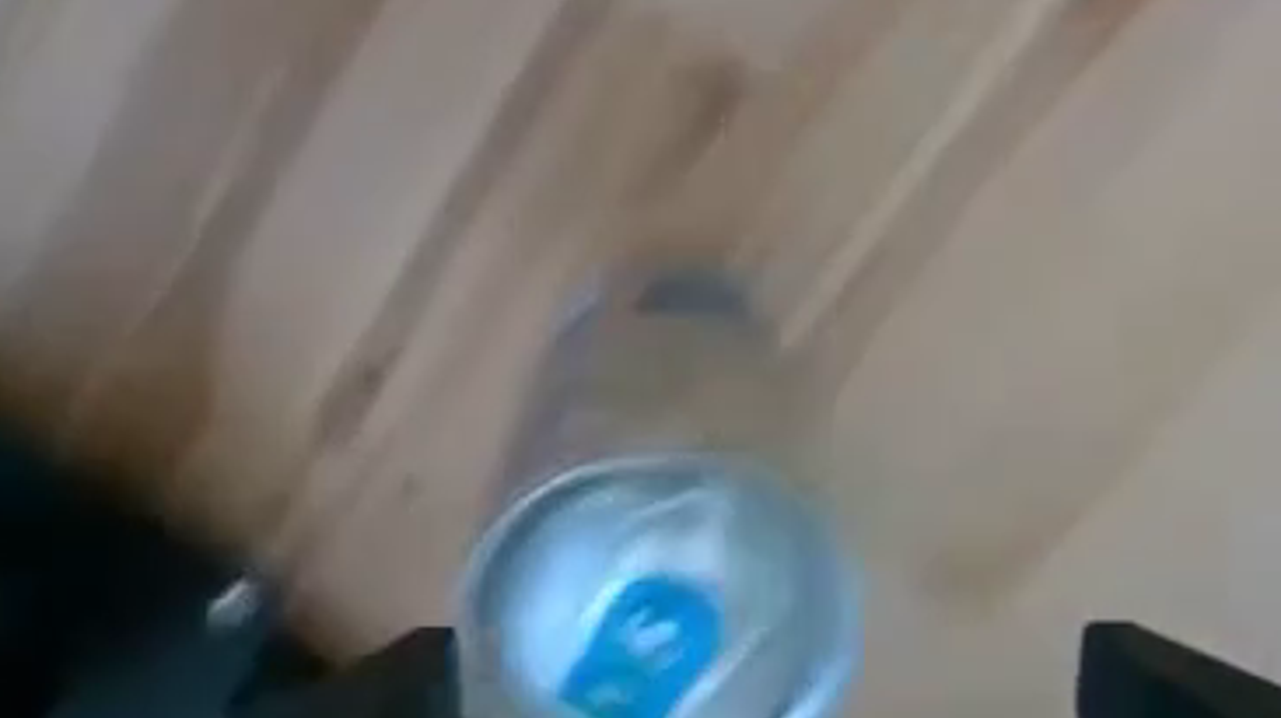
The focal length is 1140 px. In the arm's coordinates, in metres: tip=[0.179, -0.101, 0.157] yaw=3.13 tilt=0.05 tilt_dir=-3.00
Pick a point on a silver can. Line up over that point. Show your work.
Silver can: at (656, 593)
Going straight down, the gripper lands at: (741, 534)
Error right in the image ≈ -0.011 m
Error up in the image ≈ -0.009 m
Image right, in the arm's axes = (cos(yaw), sin(yaw)) = (cos(3.13), sin(3.13)) = (-1.000, 0.012)
Image up, in the arm's axes = (-sin(yaw), cos(yaw)) = (-0.012, -1.000)
Move = error right × image right + error up × image up = -0.011 × (-1.000, 0.012) + (-0.009) × (-0.012, -1.000) = (0.011, 0.009) m
New position = tip + move = (0.179, -0.101) + (0.011, 0.009) = (0.190, -0.092) m
Length of the move = √(0.011² + 0.009²) = 0.014 m
Already lined up (within 0.02 m)? 0.014 < 0.02, so yes
